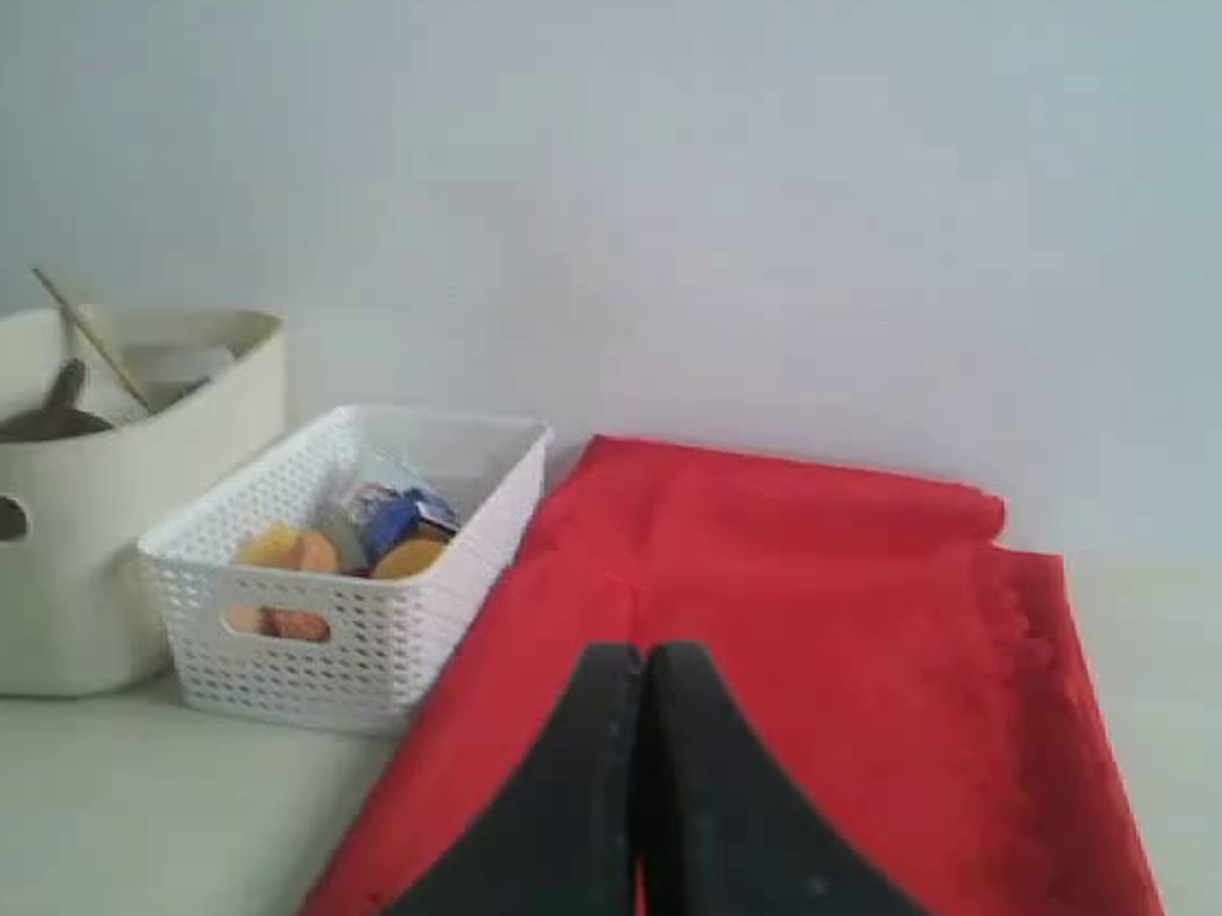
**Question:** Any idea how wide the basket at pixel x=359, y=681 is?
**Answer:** 17.1cm

